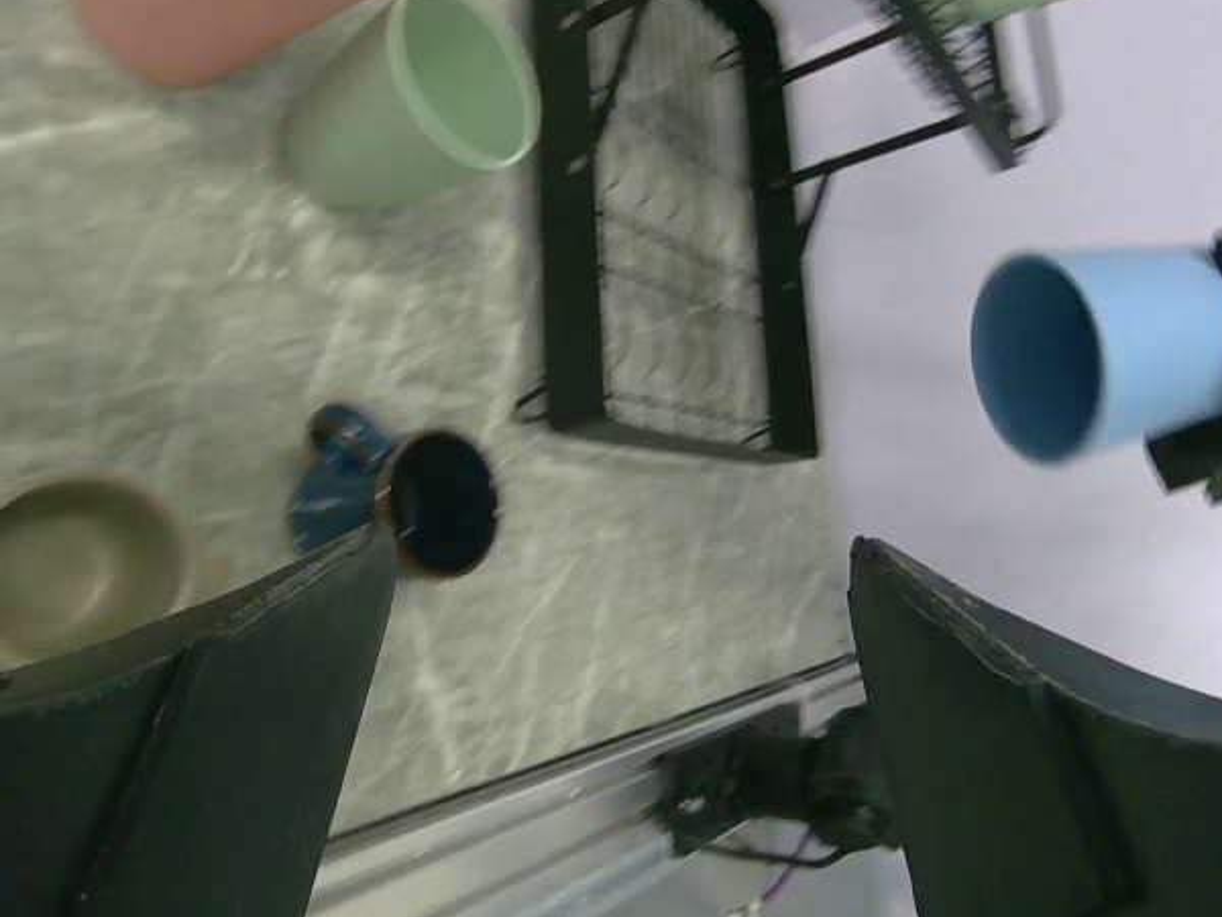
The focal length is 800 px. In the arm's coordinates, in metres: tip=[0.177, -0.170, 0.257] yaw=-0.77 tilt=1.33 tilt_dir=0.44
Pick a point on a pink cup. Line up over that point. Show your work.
Pink cup: pixel (184, 21)
Spot straight below the gripper: (93, 589)
Error right in the image ≈ -0.023 m, after correcting for the viewing angle (in raw pixels, the point is right of the landing spot)
Error up in the image ≈ 0.203 m
Image right, in the arm's axes = (cos(yaw), sin(yaw)) = (cos(-0.77), sin(-0.77)) = (0.718, -0.696)
Image up, in the arm's axes = (-sin(yaw), cos(yaw)) = (0.696, 0.718)
Move = error right × image right + error up × image up = -0.023 × (0.718, -0.696) + 0.203 × (0.696, 0.718) = (0.125, 0.162) m
Target = tip + move = (0.177, -0.170) + (0.125, 0.162) = (0.302, -0.008) m
Distance to move = √(0.125² + 0.162²) = 0.205 m
Lined up before moving (within 0.02 m)? 0.205 ≥ 0.02, so no
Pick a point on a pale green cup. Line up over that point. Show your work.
Pale green cup: pixel (432, 72)
Spot straight below the gripper: (93, 589)
Error right in the image ≈ 0.075 m
Error up in the image ≈ 0.240 m
Image right, in the arm's axes = (cos(yaw), sin(yaw)) = (cos(-0.77), sin(-0.77)) = (0.718, -0.696)
Image up, in the arm's axes = (-sin(yaw), cos(yaw)) = (0.696, 0.718)
Move = error right × image right + error up × image up = 0.075 × (0.718, -0.696) + 0.240 × (0.696, 0.718) = (0.221, 0.120) m
Target = tip + move = (0.177, -0.170) + (0.221, 0.120) = (0.398, -0.050) m
Distance to move = √(0.221² + 0.120²) = 0.251 m
Lined up before moving (within 0.02 m)? 0.251 ≥ 0.02, so no
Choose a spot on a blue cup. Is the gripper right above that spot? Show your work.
Blue cup: pixel (1102, 347)
Spot straight below the gripper: (93, 589)
Error right in the image ≈ 0.190 m
Error up in the image ≈ 0.088 m
Image right, in the arm's axes = (cos(yaw), sin(yaw)) = (cos(-0.77), sin(-0.77)) = (0.718, -0.696)
Image up, in the arm's axes = (-sin(yaw), cos(yaw)) = (0.696, 0.718)
Move = error right × image right + error up × image up = 0.190 × (0.718, -0.696) + 0.088 × (0.696, 0.718) = (0.198, -0.069) m
Target = tip + move = (0.177, -0.170) + (0.198, -0.069) = (0.375, -0.239) m
Distance to move = √(0.198² + (-0.069)²) = 0.210 m
Lined up (within 0.02 m)? 0.210 ≥ 0.02, so no
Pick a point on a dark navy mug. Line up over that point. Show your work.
Dark navy mug: pixel (422, 483)
Spot straight below the gripper: (93, 589)
Error right in the image ≈ 0.115 m
Error up in the image ≈ 0.056 m
Image right, in the arm's axes = (cos(yaw), sin(yaw)) = (cos(-0.77), sin(-0.77)) = (0.718, -0.696)
Image up, in the arm's axes = (-sin(yaw), cos(yaw)) = (0.696, 0.718)
Move = error right × image right + error up × image up = 0.115 × (0.718, -0.696) + 0.056 × (0.696, 0.718) = (0.122, -0.040) m
Target = tip + move = (0.177, -0.170) + (0.122, -0.040) = (0.299, -0.210) m
Distance to move = √(0.122² + (-0.040)²) = 0.128 m
Lined up before moving (within 0.02 m)? 0.128 ≥ 0.02, so no
